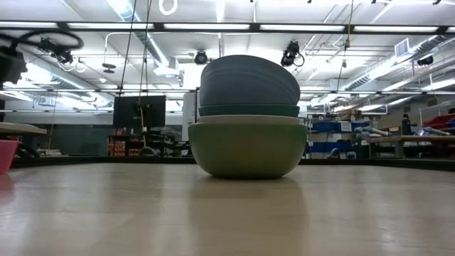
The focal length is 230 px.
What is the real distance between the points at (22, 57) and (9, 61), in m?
0.058
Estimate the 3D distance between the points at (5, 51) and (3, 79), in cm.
6.0
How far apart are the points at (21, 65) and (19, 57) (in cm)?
2.4
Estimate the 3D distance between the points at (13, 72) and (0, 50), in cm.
4.6
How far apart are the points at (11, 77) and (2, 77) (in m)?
0.016
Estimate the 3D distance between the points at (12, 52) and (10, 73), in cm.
5.7
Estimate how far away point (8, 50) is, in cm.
29.8
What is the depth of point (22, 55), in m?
0.308
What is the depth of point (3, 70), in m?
0.259
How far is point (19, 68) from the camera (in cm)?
28.4
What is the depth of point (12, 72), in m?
0.272
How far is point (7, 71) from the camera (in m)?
0.263
